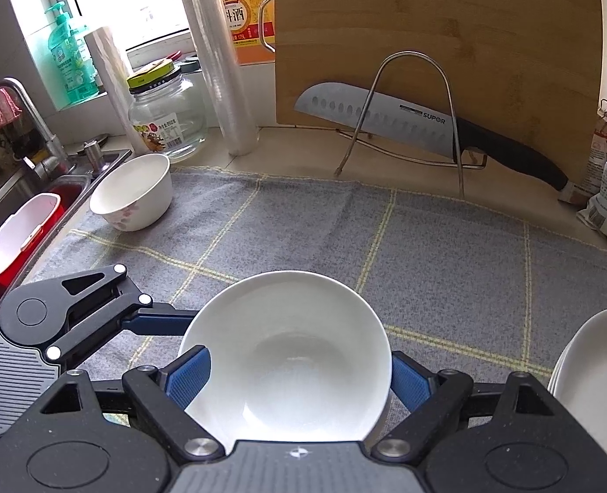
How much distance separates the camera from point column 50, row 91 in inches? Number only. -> 22
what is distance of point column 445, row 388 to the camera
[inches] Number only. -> 3
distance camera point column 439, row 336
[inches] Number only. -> 9
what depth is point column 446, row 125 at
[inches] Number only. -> 11
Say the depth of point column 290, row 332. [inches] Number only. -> 7
